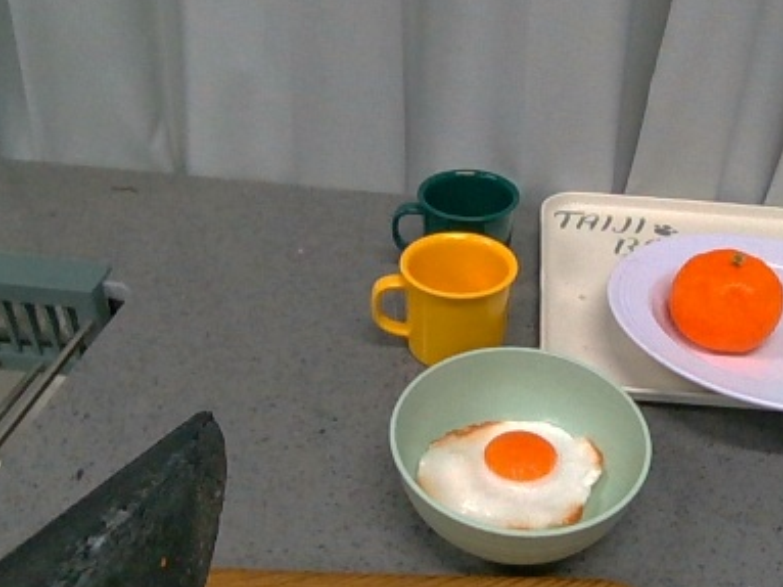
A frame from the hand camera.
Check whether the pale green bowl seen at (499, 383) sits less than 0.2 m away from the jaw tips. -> No.
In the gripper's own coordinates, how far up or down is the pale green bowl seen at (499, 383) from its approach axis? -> Down by 0.217 m.
